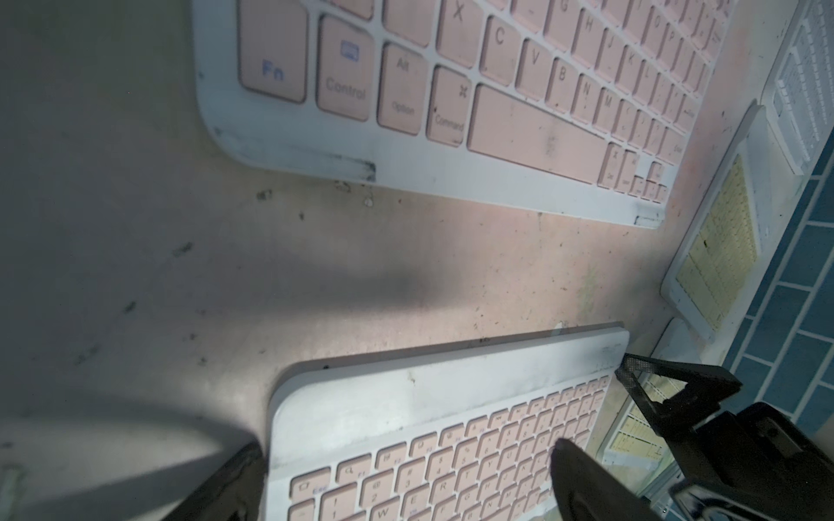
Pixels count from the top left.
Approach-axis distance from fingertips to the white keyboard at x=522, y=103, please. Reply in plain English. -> 2.2 in or so.
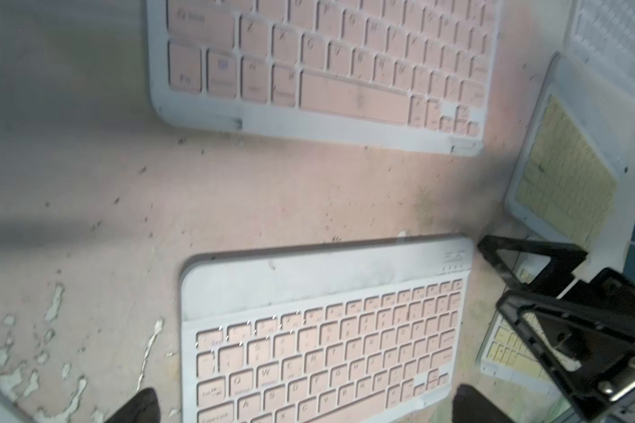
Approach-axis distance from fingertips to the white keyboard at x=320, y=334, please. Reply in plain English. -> 3.5 in or so.
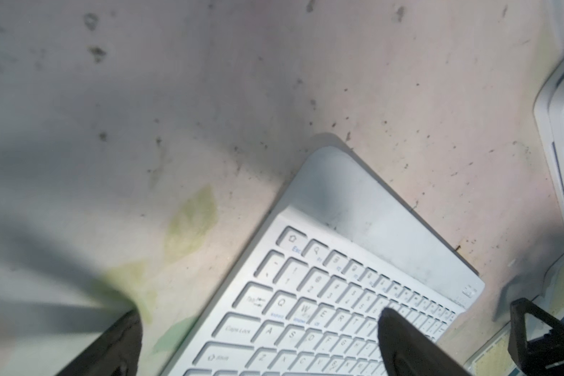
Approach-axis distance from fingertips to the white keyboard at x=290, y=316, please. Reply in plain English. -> 0.9 in or so.
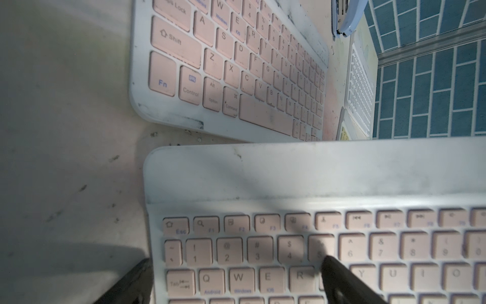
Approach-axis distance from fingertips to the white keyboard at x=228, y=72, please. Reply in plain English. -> 2.9 in or so.
